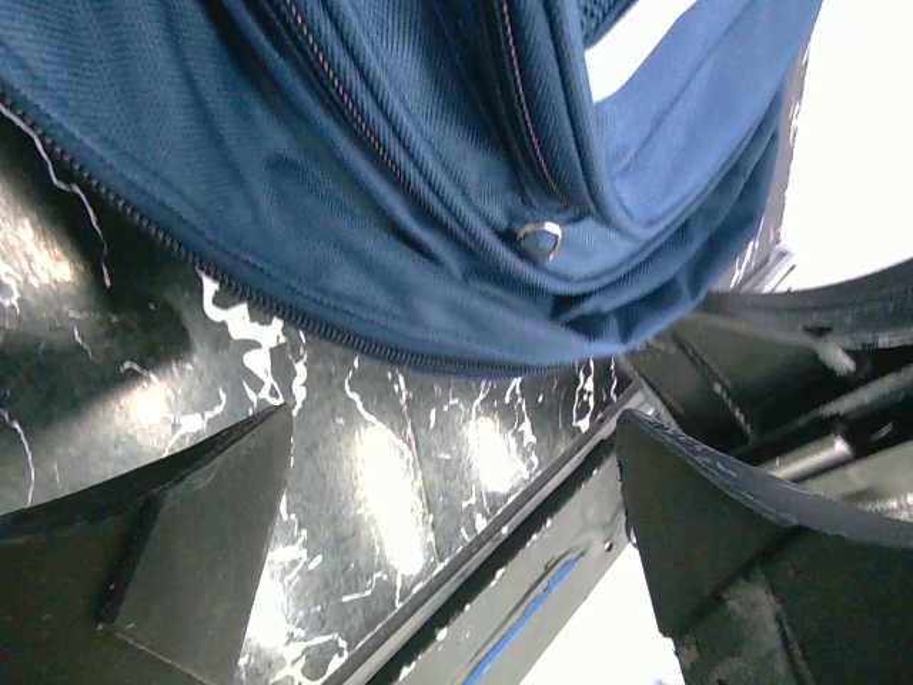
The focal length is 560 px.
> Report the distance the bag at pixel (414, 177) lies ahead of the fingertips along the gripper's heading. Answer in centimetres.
2.8
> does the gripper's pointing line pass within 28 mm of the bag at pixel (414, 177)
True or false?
false
